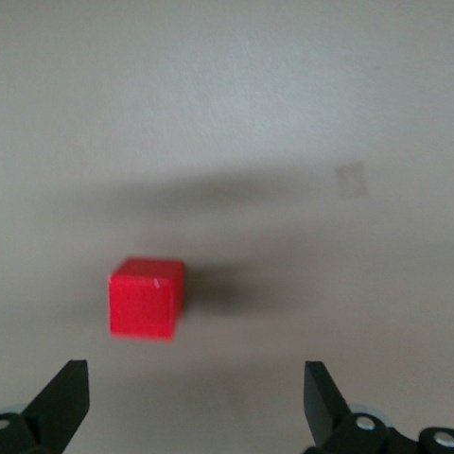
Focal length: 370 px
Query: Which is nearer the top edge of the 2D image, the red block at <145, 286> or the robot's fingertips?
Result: the red block at <145, 286>
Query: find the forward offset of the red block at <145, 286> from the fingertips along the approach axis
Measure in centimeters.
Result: around 11.6 cm
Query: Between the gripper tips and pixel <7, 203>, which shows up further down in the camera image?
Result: the gripper tips
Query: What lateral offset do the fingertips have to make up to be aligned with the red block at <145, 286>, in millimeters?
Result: left by 47 mm
